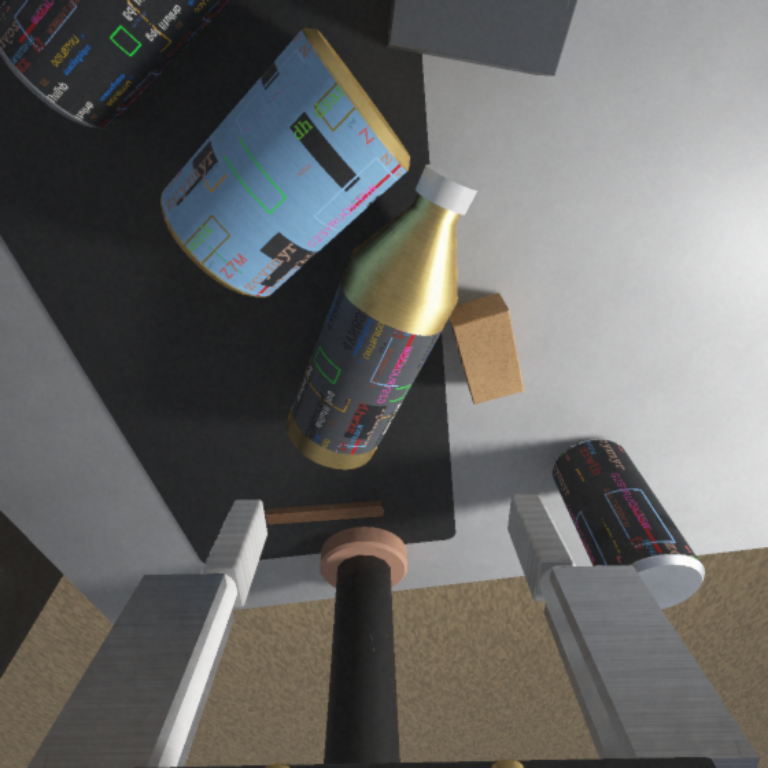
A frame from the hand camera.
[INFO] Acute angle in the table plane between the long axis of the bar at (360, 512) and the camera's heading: 88°
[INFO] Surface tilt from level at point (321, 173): 12°
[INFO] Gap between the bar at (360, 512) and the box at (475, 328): 14.9 cm
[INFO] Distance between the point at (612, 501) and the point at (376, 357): 21.9 cm
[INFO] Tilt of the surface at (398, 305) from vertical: 83°
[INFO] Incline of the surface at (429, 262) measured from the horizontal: 31°
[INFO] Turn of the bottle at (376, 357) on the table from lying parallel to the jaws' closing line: 66°
